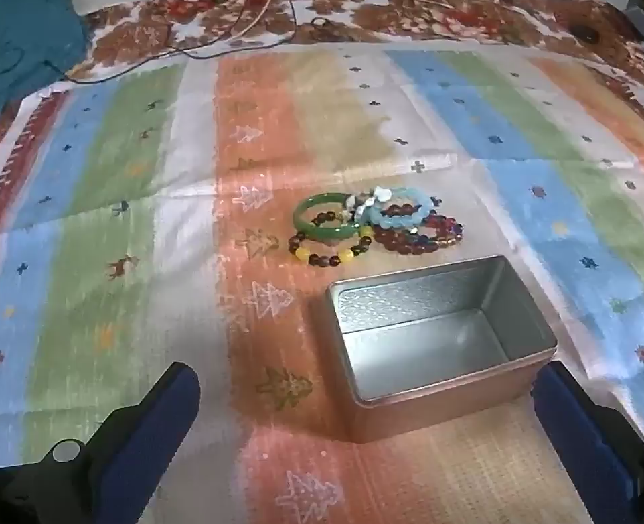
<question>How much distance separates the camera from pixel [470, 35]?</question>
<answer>31.8 in</answer>
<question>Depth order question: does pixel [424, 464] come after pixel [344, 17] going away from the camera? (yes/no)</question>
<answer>no</answer>
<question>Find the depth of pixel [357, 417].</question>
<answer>9.1 in</answer>
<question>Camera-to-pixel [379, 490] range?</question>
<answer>9.3 in</answer>
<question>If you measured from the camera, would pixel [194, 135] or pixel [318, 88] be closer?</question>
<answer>pixel [194, 135]</answer>
